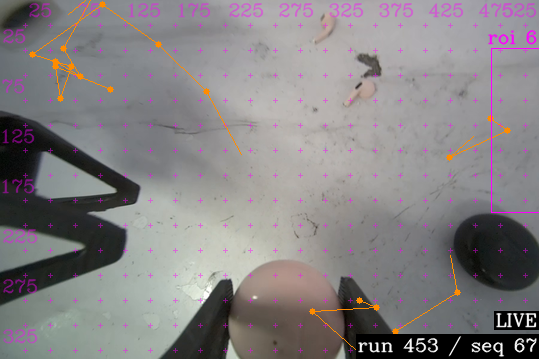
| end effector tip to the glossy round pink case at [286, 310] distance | 2.0 centimeters |
